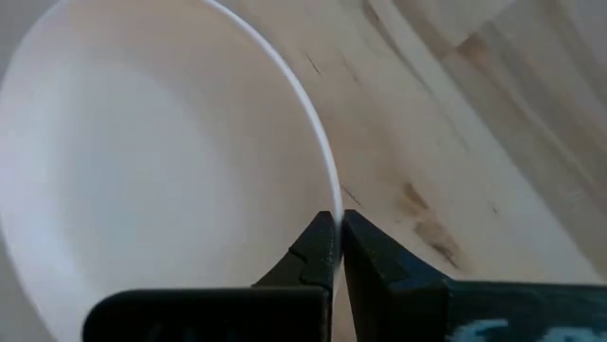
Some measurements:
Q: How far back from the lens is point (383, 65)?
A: Roughly 14.8 centimeters
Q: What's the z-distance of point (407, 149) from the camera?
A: Roughly 15.2 centimeters
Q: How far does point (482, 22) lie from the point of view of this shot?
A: Roughly 14.0 centimeters
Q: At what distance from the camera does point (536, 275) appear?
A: Roughly 15.4 centimeters
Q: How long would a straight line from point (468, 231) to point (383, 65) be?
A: Roughly 9.3 centimeters
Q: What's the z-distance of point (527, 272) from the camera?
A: Roughly 15.4 centimeters
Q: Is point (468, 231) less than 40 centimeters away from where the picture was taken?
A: Yep
